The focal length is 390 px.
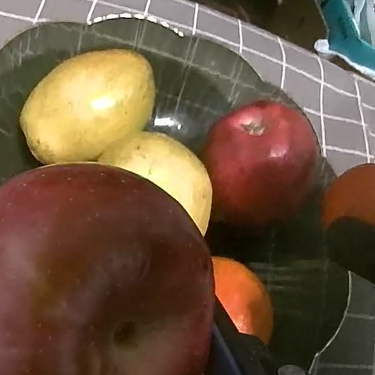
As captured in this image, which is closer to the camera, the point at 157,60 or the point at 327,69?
the point at 157,60

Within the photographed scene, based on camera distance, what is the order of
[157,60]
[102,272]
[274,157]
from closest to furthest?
1. [102,272]
2. [274,157]
3. [157,60]

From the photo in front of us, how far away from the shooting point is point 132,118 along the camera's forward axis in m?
0.198

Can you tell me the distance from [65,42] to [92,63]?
0.036 m

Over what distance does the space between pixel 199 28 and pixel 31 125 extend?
0.171 metres

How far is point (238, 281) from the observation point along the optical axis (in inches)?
6.92

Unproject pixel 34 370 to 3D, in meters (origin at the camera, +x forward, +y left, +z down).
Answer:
(0.064, 0.027, 0.035)

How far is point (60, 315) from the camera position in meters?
0.067

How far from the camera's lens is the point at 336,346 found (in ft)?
0.722

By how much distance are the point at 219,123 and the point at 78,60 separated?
83 mm

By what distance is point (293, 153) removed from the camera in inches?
7.79

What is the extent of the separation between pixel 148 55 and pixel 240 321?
17.3 centimetres

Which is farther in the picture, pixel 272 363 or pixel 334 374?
pixel 334 374

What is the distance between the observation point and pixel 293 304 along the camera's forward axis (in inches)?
8.21

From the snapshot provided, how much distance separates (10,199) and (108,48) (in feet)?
0.582

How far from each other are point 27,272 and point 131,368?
0.030 meters

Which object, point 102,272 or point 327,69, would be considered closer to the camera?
point 102,272

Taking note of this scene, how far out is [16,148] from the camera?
211mm

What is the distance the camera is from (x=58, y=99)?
18.6 centimetres

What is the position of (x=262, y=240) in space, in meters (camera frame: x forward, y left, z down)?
(0.240, -0.048, 0.032)

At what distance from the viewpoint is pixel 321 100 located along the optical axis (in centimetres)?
31.8

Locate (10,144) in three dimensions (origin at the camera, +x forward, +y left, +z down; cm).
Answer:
(21.0, 10.2, -2.6)

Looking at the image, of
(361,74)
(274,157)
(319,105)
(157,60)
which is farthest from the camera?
(361,74)
